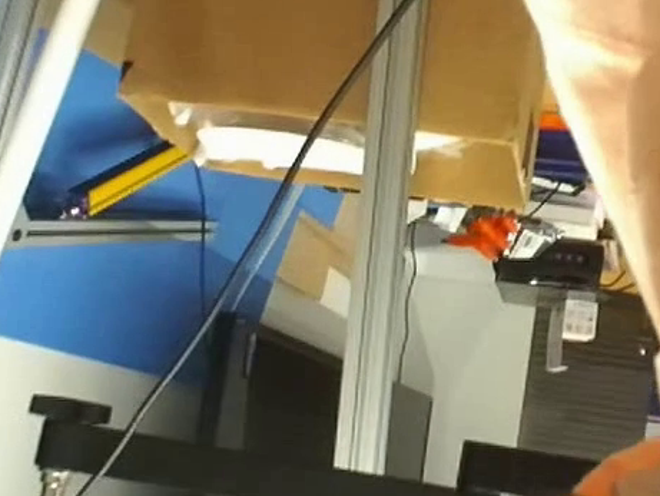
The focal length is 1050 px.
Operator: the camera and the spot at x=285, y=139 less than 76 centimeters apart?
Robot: no
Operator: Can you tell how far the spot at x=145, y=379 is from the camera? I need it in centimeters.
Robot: 180.0 centimeters
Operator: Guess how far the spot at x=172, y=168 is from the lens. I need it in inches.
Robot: 67.9 inches
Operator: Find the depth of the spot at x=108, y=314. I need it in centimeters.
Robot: 167.2 centimeters
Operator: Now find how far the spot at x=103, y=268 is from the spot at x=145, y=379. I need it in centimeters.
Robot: 24.5 centimeters
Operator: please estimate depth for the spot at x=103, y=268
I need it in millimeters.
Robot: 1641 millimeters
